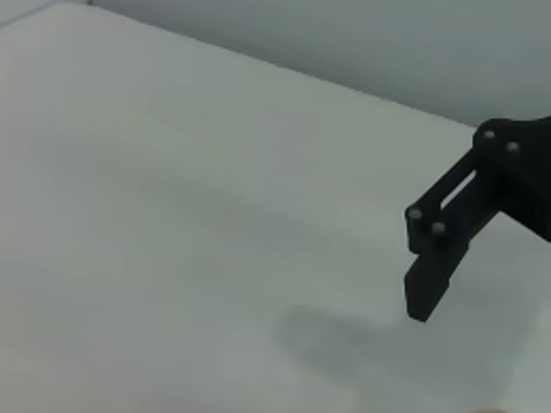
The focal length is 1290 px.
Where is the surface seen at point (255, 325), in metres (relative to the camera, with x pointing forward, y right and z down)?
(0.611, -0.009, 0.056)

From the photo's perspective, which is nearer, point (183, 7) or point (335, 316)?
point (335, 316)

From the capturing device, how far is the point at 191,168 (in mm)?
756

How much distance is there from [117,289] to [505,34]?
16.96 inches

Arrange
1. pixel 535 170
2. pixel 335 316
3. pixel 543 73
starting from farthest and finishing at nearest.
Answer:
1. pixel 543 73
2. pixel 335 316
3. pixel 535 170

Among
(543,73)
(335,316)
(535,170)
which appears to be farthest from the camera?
(543,73)

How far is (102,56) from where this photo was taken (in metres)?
0.891

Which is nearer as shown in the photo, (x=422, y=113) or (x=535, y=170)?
(x=535, y=170)

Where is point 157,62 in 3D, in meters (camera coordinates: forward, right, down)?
(0.909, -0.082, -0.101)

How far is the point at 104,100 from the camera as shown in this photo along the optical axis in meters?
0.820

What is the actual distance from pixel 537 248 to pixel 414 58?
0.783ft

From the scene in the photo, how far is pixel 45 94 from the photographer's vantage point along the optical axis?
2.640 feet

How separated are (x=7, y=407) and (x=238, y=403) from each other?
96 millimetres

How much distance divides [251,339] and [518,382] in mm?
132

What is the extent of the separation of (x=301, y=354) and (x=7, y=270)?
141 mm

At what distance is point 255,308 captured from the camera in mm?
625

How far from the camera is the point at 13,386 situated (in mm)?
524

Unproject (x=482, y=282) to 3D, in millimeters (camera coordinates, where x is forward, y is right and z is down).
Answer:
(708, 114, 42)

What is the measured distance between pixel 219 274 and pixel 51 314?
3.94 inches

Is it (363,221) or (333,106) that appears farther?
(333,106)

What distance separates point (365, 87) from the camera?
38.37 inches

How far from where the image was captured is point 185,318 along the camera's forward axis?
60.1 centimetres

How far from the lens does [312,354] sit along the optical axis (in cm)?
59.9
